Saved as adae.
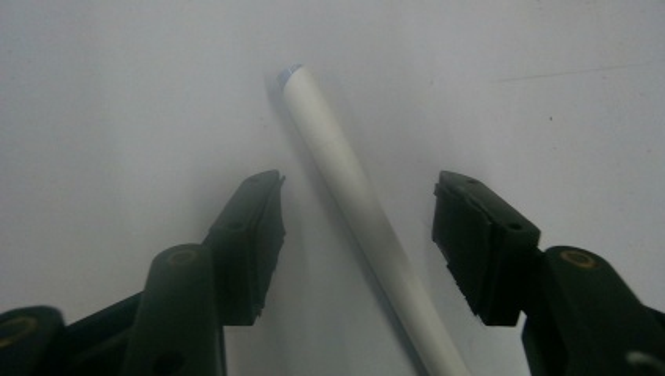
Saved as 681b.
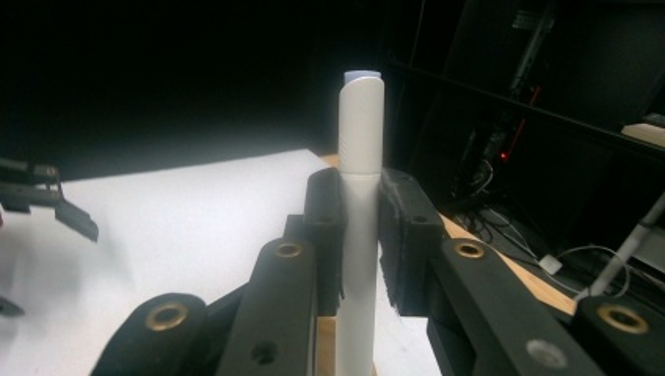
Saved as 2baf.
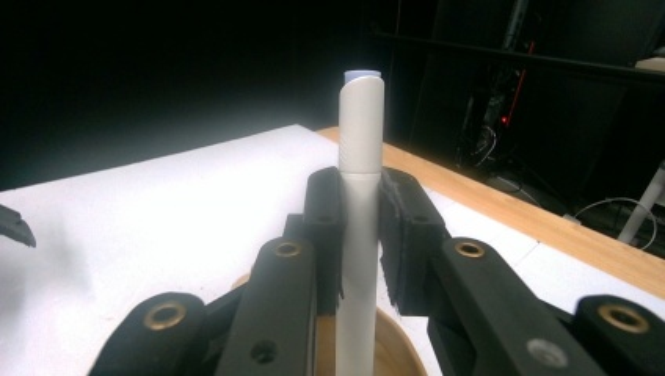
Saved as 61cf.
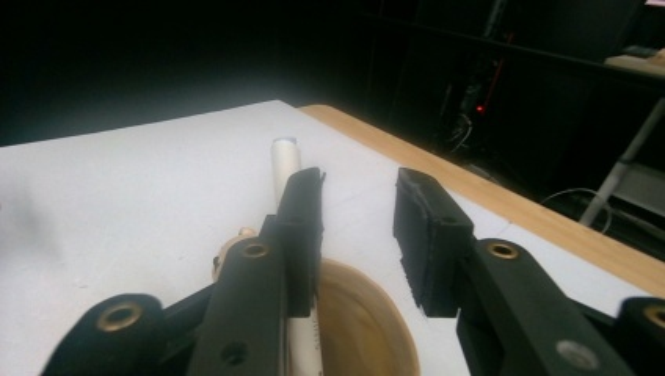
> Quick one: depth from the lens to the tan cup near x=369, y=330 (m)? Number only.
0.155
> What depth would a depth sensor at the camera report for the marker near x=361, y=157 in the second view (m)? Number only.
0.101
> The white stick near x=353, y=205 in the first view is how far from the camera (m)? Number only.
0.115
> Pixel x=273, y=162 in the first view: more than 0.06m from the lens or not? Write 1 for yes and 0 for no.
1
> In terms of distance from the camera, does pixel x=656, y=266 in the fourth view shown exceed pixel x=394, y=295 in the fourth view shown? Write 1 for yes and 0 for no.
1
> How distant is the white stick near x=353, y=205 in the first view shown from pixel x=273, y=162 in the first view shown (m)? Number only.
0.032
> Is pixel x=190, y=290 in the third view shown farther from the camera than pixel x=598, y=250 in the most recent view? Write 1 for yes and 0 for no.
0
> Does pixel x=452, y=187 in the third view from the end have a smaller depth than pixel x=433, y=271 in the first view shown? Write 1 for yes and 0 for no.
0
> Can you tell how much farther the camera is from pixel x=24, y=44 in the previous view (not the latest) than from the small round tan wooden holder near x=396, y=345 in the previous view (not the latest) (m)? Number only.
0.296
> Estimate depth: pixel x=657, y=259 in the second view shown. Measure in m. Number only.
1.284
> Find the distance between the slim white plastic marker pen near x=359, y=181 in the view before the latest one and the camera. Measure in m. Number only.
0.102
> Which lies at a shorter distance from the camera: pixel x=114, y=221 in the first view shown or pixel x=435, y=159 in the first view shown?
pixel x=114, y=221 in the first view shown
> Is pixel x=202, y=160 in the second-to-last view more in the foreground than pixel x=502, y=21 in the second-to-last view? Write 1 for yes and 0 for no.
1
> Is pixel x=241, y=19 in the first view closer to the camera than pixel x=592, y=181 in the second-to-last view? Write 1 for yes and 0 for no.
1
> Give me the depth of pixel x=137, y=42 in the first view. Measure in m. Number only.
0.112
